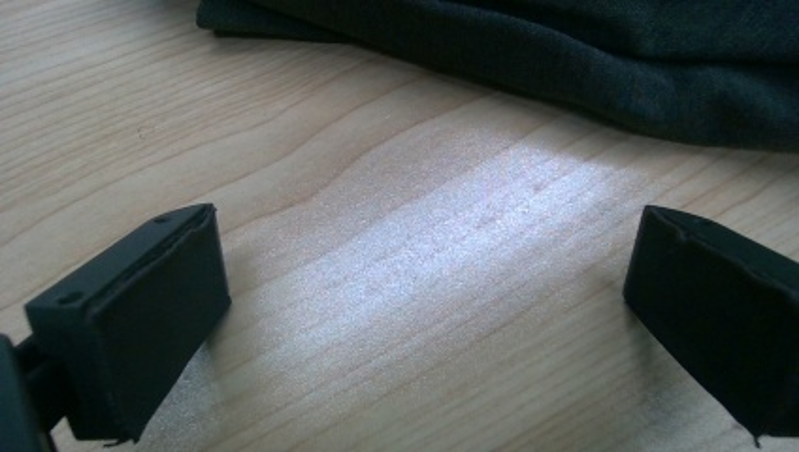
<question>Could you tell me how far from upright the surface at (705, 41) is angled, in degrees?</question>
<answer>Roughly 43 deg.</answer>
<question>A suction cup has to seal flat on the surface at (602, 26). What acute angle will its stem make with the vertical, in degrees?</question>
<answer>Roughly 74 deg.</answer>
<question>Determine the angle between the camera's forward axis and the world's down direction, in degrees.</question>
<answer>Roughly 21 deg.</answer>
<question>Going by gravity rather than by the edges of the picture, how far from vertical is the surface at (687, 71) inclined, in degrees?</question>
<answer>Roughly 65 deg.</answer>
